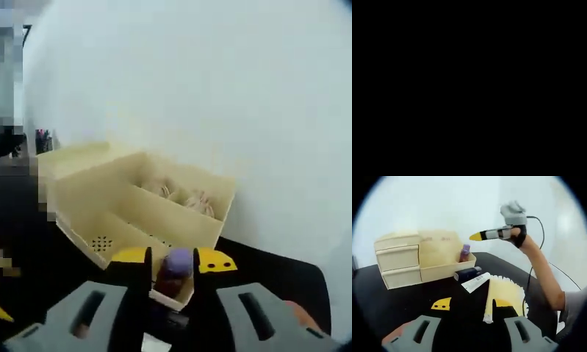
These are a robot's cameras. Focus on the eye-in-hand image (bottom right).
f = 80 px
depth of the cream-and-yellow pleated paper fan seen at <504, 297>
20.9 centimetres
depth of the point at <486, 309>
17.2 centimetres
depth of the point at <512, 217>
14.6 centimetres
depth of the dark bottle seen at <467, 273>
27.2 centimetres
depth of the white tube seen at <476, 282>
25.2 centimetres
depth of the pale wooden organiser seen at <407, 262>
15.1 centimetres
